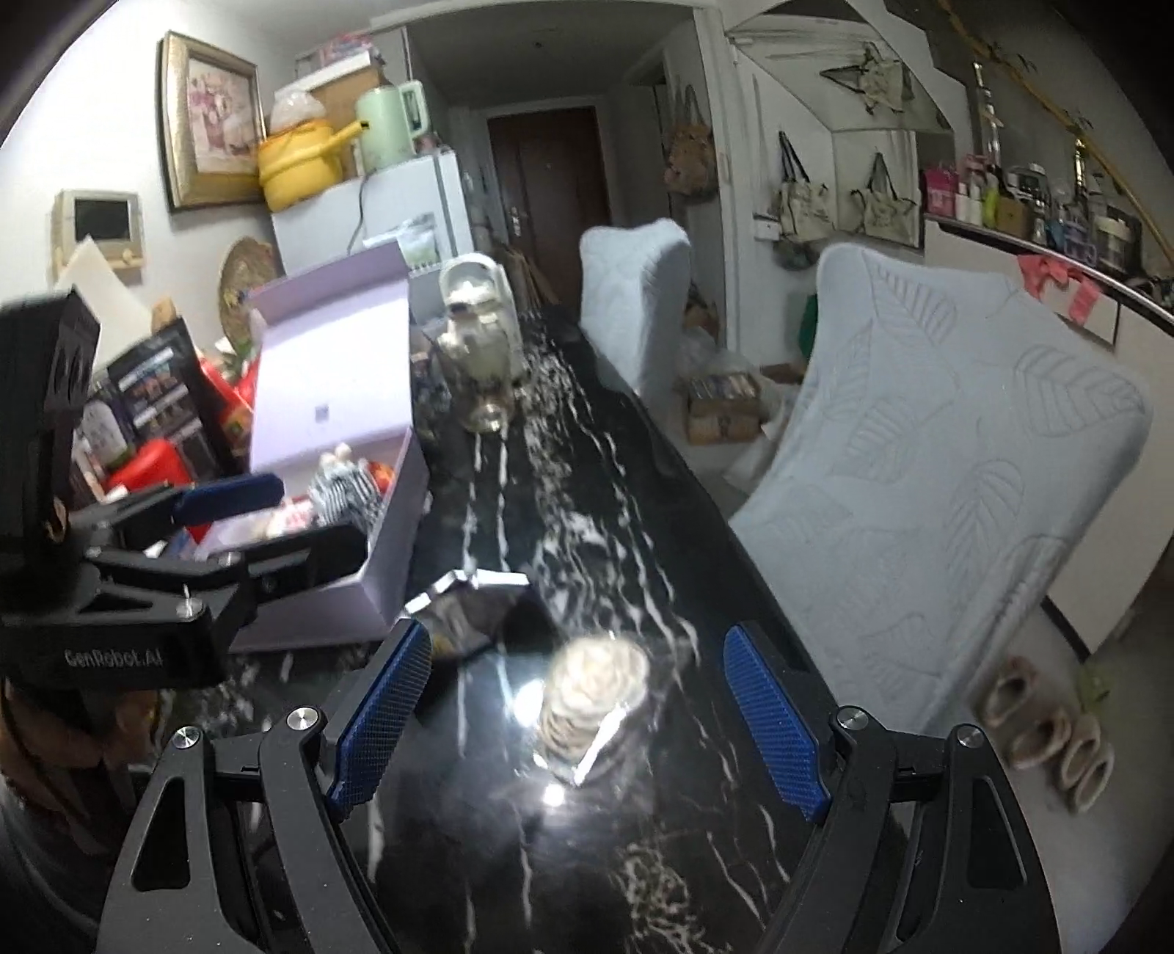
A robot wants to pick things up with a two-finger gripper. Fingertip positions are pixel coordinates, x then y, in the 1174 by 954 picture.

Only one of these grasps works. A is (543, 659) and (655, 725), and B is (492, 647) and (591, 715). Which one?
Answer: A

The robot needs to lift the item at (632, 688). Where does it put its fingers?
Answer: [[544, 665], [642, 732]]

